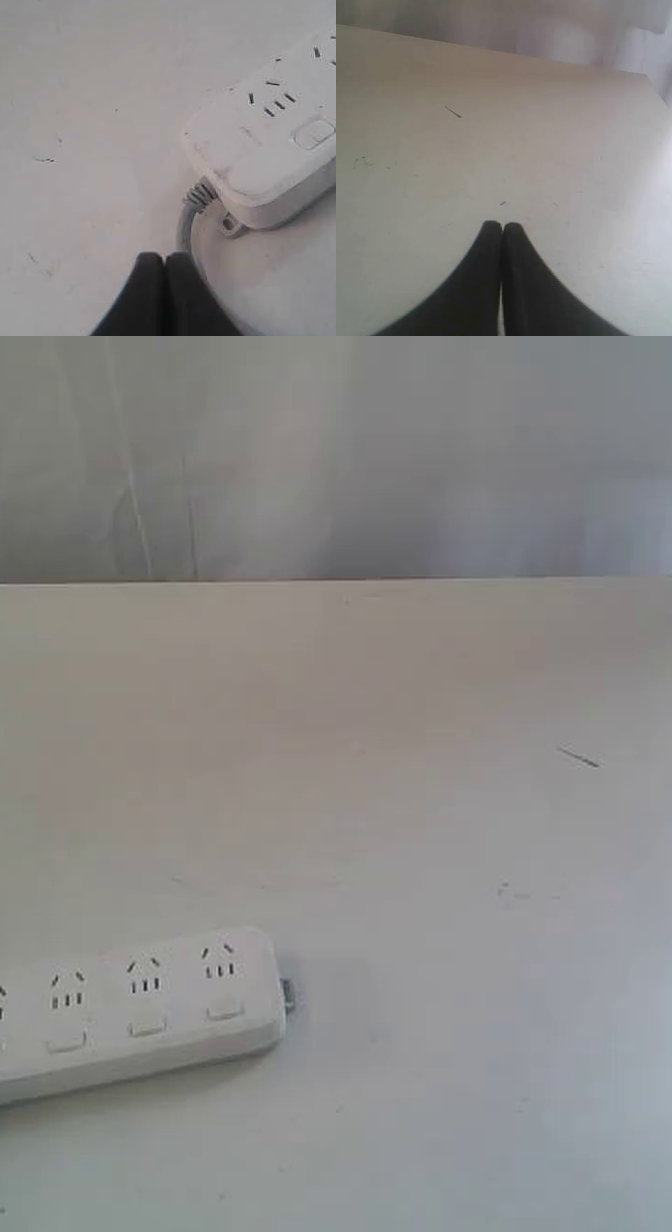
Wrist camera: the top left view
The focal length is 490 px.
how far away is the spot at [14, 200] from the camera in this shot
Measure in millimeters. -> 294mm
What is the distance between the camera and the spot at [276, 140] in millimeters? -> 220mm
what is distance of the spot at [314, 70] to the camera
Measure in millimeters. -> 236mm
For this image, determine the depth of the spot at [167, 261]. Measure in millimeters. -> 112mm
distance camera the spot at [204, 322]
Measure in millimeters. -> 85mm
